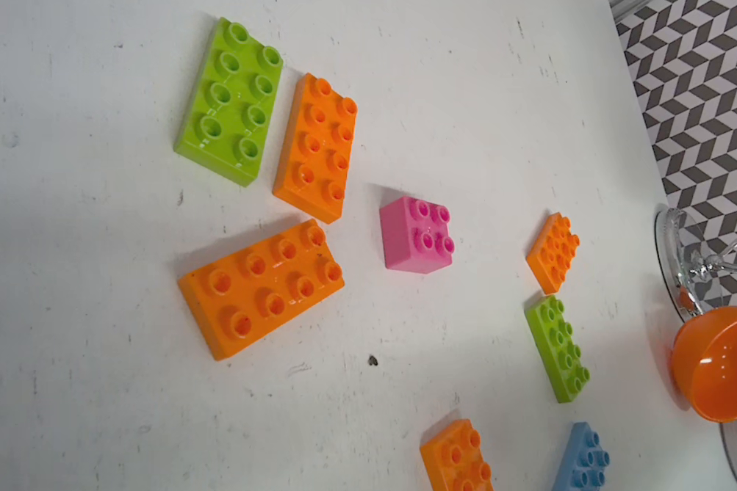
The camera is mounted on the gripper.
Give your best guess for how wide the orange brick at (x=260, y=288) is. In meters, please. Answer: 0.032m
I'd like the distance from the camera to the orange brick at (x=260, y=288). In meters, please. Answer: 0.192m
